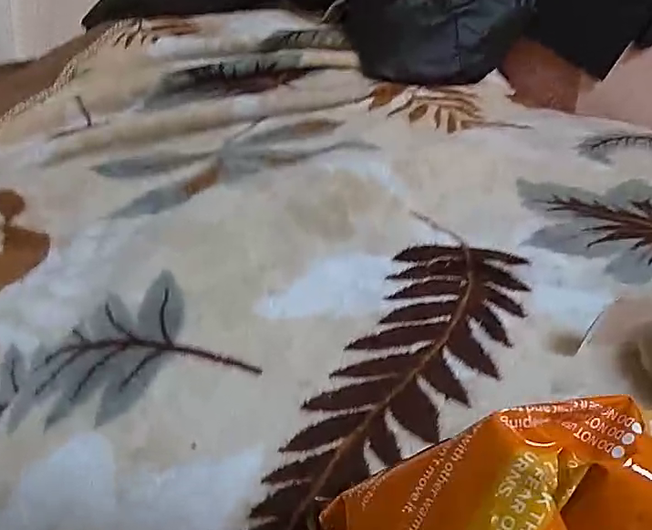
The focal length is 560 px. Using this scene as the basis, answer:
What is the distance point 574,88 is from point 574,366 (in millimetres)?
411

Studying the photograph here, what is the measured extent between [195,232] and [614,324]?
0.180 meters

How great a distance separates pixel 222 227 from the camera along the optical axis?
0.233 metres

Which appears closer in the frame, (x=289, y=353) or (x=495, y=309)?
(x=289, y=353)

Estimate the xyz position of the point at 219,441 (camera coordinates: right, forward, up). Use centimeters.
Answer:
(-3.5, 16.8, -5.3)

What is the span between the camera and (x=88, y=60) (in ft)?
1.674

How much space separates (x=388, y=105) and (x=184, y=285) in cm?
25.7

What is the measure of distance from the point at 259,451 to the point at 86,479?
0.057 m

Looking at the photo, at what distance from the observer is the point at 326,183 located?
0.877 ft

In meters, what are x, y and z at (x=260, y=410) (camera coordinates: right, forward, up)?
(-0.022, 0.180, -0.046)

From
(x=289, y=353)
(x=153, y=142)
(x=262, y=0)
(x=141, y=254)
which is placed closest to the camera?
(x=289, y=353)

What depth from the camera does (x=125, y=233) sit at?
0.268 metres

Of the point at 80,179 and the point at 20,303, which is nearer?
the point at 20,303

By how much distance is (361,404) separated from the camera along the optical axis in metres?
0.184

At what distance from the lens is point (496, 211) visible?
0.297 m

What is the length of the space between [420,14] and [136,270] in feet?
1.190

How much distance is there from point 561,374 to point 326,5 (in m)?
0.445

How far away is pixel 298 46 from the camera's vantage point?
49.5 cm

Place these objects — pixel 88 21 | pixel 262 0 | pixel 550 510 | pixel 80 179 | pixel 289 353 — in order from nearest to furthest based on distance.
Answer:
pixel 550 510 → pixel 289 353 → pixel 80 179 → pixel 262 0 → pixel 88 21

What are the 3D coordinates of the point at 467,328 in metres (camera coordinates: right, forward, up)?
(0.056, 0.216, -0.025)

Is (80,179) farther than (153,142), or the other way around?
(153,142)

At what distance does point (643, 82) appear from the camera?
489 millimetres

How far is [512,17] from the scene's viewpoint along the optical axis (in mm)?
470
